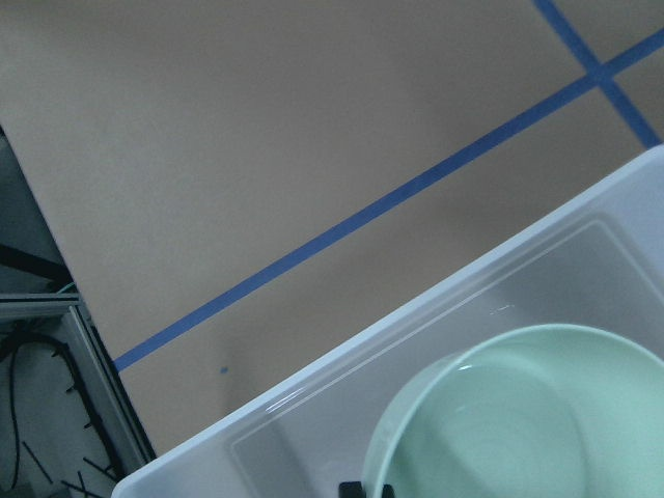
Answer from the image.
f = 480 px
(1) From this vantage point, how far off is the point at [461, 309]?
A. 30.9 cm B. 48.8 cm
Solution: A
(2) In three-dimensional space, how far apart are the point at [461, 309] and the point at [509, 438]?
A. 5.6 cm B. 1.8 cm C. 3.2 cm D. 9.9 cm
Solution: D
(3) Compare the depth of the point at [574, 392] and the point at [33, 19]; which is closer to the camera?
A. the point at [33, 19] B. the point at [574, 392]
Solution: B
